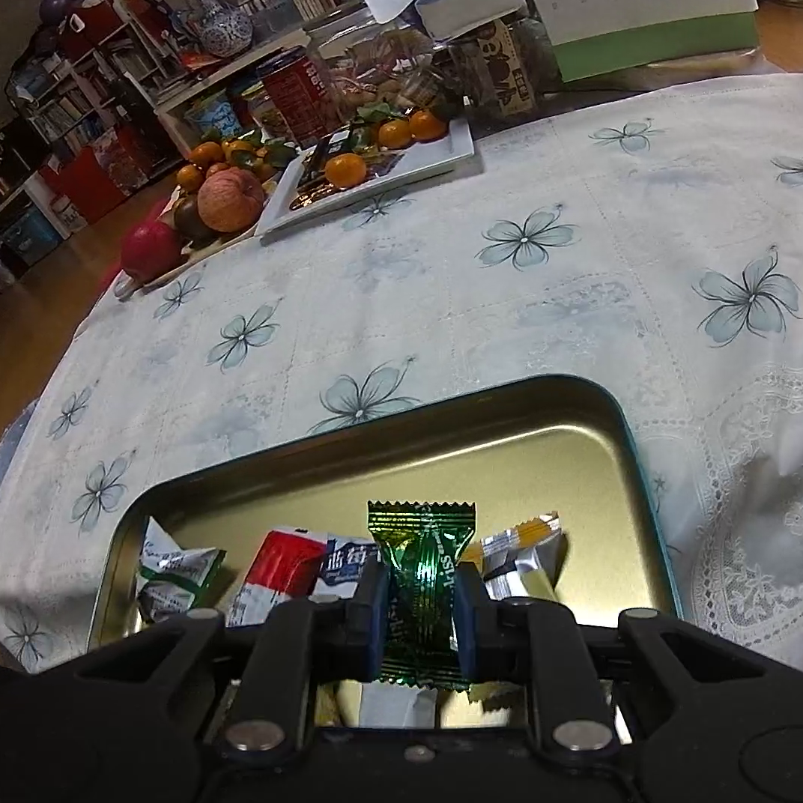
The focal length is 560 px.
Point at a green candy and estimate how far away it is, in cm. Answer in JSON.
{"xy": [420, 591], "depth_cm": 14.3}
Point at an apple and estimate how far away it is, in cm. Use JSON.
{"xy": [229, 198], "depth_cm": 57.3}
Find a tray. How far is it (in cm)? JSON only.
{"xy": [566, 415], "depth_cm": 27.8}
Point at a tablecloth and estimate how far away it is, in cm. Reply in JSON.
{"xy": [558, 285], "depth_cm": 35.4}
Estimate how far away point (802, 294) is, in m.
0.264
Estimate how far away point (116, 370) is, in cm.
54.3
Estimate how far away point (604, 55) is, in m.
0.471
